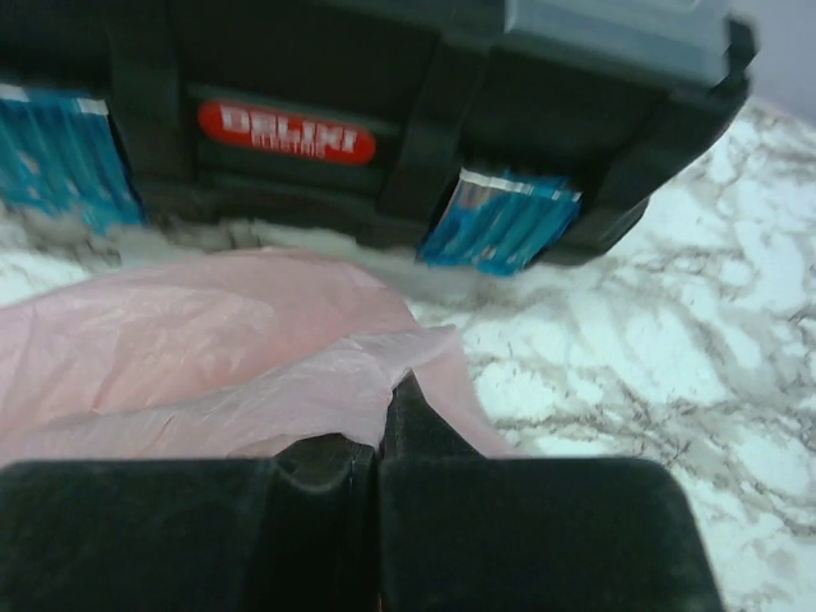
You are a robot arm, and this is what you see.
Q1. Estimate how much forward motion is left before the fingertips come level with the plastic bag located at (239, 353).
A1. About 7.5cm.

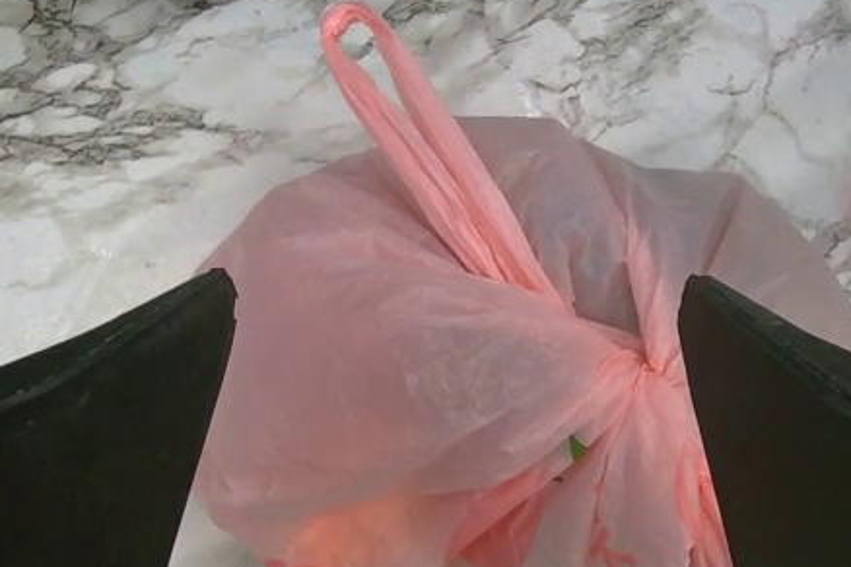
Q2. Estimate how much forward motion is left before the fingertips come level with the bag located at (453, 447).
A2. About 0.9cm.

